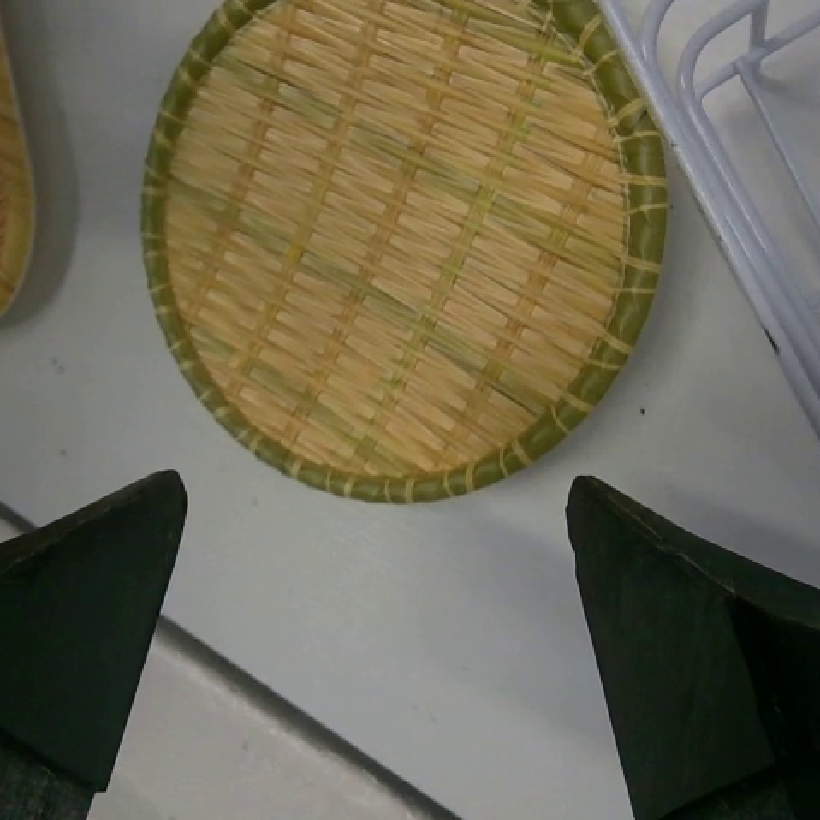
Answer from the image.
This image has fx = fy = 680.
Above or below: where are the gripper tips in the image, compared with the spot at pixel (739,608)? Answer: above
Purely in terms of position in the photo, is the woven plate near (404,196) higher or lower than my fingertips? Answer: higher
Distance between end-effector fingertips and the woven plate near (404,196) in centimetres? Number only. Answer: 10.8
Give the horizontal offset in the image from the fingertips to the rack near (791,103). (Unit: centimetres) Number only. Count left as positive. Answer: -11.1
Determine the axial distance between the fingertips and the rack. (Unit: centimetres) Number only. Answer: 9.7
